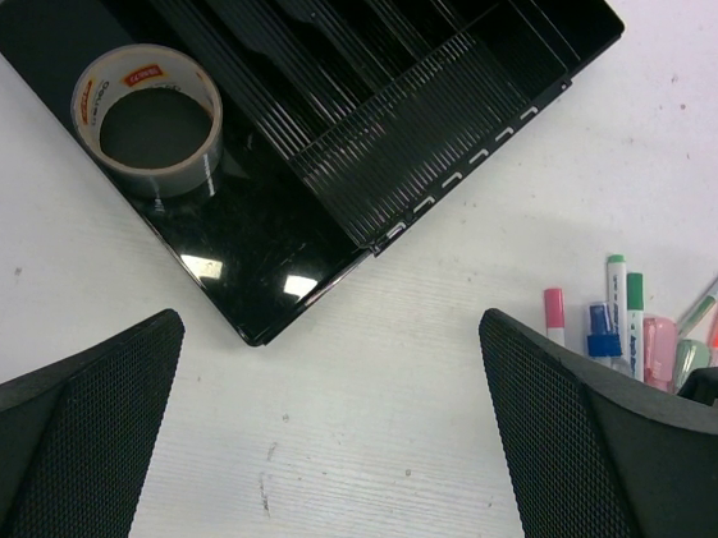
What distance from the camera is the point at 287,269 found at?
34.0 centimetres

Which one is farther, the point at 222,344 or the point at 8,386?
the point at 222,344

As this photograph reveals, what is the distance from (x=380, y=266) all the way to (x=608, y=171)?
0.218 meters

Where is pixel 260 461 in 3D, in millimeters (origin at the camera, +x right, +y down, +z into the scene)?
(-64, 125, 322)

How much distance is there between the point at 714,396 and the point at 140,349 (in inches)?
10.68

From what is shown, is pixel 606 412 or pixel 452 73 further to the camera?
pixel 452 73

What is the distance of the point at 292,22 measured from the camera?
36.1 cm

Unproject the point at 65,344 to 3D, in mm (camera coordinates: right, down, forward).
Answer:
(-182, 47, 306)

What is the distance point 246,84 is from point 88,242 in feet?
0.493

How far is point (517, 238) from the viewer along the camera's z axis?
389mm

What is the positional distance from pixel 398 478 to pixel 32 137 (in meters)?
0.333

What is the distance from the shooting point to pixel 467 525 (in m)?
0.347

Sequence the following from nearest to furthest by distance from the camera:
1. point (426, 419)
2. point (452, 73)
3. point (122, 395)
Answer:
point (122, 395), point (426, 419), point (452, 73)

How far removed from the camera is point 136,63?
30.8 cm

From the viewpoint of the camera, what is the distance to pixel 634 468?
0.073m

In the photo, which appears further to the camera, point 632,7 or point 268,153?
point 632,7

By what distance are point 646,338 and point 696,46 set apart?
0.286 metres

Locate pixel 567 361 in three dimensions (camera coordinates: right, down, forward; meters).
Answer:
(0.043, 0.019, 0.103)

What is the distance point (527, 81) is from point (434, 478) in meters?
0.307

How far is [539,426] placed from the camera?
0.108 meters

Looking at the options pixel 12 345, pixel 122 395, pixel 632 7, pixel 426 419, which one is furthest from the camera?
pixel 632 7

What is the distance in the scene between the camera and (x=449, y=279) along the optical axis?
37.1cm

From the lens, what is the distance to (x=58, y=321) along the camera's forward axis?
30.7 centimetres
